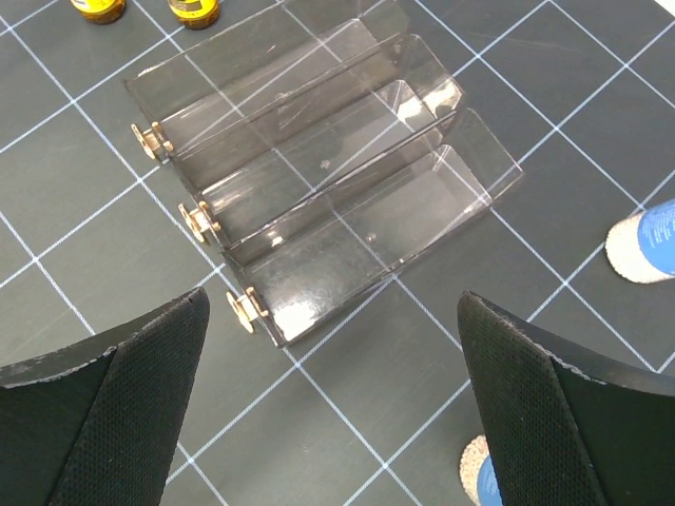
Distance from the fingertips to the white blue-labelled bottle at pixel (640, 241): 0.30 m.
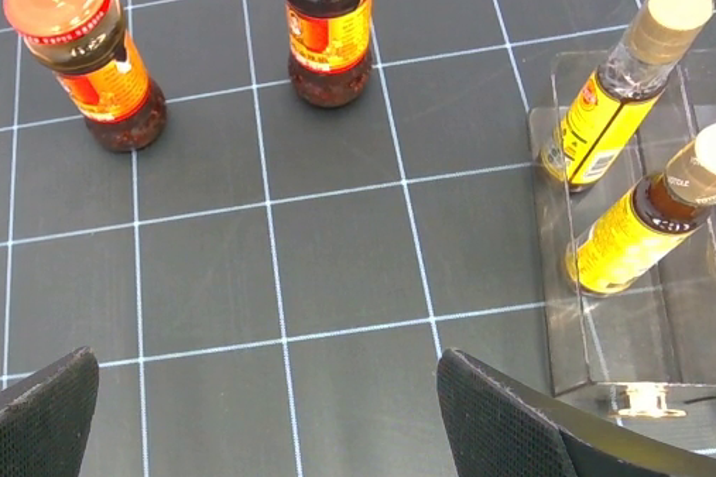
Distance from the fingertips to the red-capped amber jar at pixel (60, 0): 0.29 m.
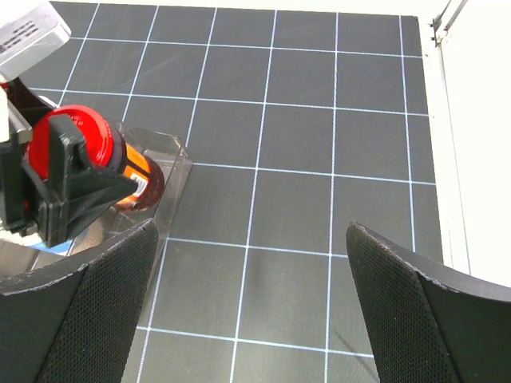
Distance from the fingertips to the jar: 0.15 m.
